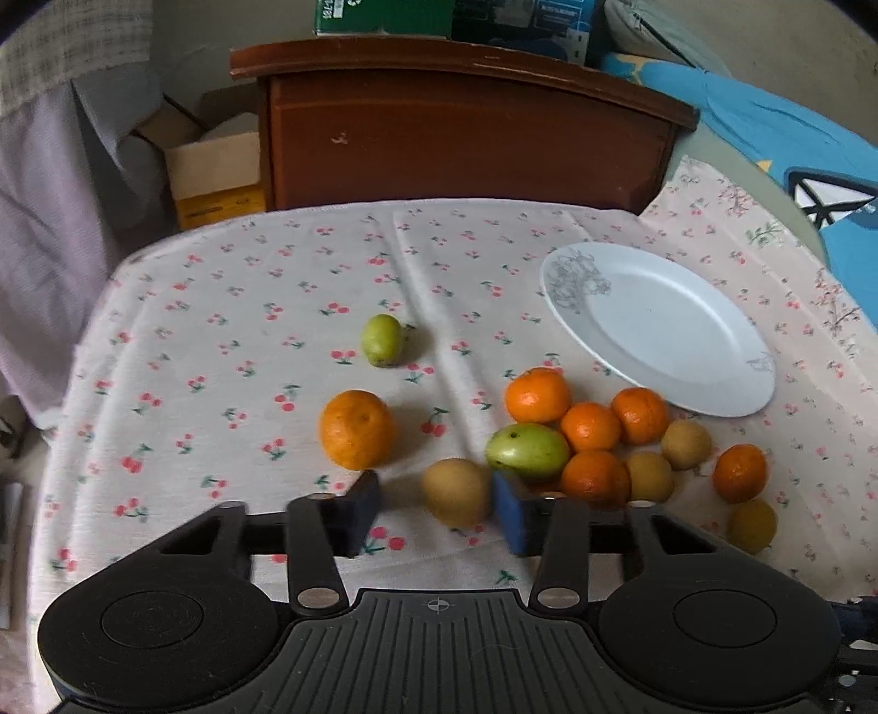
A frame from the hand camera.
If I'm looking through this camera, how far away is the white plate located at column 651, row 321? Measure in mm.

It's roughly 286 mm from the lens.

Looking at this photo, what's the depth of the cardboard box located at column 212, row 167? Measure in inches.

Approximately 15.7 in.

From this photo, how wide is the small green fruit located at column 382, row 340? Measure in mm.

The small green fruit located at column 382, row 340: about 23 mm.

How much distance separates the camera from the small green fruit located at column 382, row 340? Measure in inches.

Around 8.6 in.

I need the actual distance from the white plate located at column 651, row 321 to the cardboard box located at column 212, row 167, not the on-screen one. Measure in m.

Close to 0.506 m.

